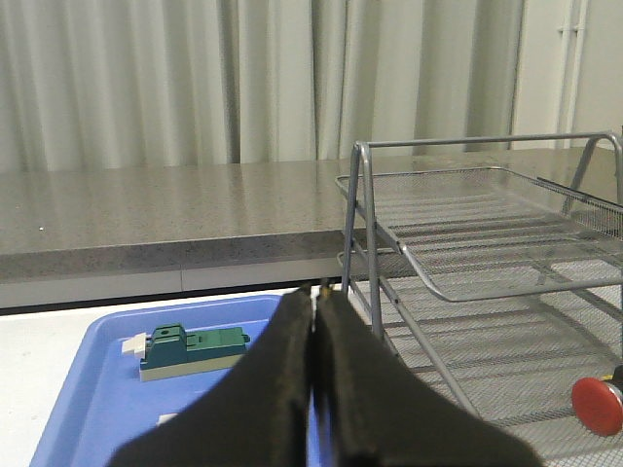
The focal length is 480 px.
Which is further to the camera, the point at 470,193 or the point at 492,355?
the point at 470,193

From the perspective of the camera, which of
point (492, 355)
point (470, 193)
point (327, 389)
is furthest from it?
point (470, 193)

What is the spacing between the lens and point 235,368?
8.3 centimetres

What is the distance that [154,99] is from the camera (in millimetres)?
1176

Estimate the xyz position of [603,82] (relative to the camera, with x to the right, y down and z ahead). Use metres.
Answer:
(0.777, -0.347, 1.286)

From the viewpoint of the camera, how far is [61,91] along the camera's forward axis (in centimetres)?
116.5

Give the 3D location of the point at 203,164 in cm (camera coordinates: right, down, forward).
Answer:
(-28.4, -12.3, 124.9)

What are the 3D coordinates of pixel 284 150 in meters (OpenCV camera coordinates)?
(-0.072, -0.160, 1.236)

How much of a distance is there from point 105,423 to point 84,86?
0.923 meters

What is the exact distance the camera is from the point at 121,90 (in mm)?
1170

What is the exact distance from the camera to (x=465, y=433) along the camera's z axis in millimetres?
62

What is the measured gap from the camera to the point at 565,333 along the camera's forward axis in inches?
23.42

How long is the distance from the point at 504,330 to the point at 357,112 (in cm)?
77.4

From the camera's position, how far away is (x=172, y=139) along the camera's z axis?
1.181 meters

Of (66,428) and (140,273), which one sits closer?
(66,428)

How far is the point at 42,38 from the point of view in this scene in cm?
111.4

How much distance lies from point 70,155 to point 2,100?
0.190m

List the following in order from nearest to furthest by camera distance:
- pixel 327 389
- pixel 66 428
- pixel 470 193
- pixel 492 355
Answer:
1. pixel 327 389
2. pixel 66 428
3. pixel 492 355
4. pixel 470 193

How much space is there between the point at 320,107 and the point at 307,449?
118.5cm

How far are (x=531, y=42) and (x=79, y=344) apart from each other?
1.243 meters

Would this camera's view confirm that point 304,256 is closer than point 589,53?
Yes

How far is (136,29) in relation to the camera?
113.2 cm
